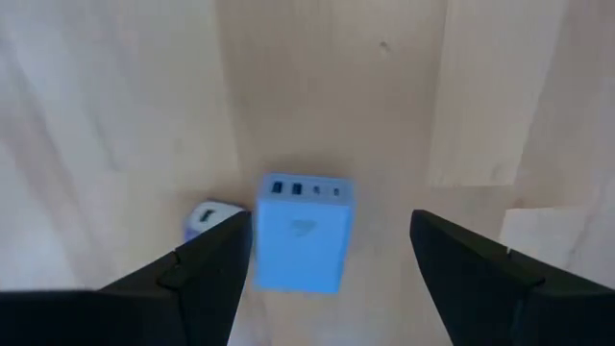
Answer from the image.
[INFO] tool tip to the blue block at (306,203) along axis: 1.0 in
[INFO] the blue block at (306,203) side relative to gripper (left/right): left
